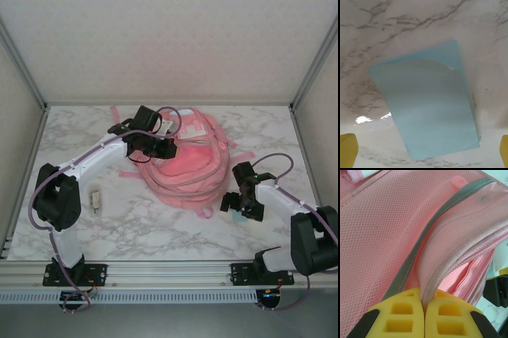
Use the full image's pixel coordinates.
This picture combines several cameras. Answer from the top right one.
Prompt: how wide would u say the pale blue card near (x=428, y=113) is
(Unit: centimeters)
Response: 5.1 centimeters

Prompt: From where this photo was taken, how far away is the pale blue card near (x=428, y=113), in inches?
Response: 3.9 inches

